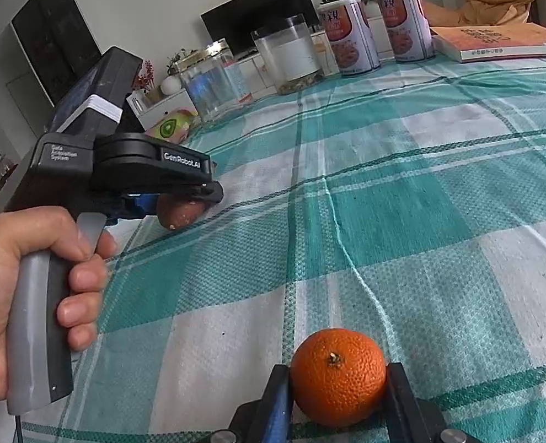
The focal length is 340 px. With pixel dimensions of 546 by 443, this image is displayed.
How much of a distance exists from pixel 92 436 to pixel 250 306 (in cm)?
12.9

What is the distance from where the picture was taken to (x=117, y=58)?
18.7cm

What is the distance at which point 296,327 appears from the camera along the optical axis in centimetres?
15.1

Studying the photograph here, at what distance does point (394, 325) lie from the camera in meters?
0.129

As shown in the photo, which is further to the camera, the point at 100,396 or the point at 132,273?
the point at 132,273

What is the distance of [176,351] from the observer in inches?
6.86

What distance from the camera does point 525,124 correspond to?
0.207 m

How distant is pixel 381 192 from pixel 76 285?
18.6 centimetres

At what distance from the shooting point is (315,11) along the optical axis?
2.398 metres

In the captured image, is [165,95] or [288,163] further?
[165,95]

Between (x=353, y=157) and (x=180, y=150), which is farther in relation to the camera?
(x=353, y=157)

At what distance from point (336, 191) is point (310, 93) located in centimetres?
28.4

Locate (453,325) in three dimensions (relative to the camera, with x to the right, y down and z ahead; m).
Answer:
(0.070, 0.039, 0.115)

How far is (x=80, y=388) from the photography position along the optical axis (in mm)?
191

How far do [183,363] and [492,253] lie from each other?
165mm

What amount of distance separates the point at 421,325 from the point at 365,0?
280.9cm

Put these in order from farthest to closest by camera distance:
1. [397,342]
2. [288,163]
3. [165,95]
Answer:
[165,95], [288,163], [397,342]

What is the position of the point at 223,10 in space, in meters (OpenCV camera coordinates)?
(-0.496, -1.796, 2.454)

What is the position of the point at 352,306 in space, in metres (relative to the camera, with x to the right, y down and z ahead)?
(0.035, 0.038, 0.146)

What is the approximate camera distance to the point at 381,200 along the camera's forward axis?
0.200 m

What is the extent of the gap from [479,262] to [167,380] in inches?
6.60

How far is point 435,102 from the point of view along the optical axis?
11.45 inches

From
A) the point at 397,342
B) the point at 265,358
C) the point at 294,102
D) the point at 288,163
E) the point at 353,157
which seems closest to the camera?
the point at 397,342
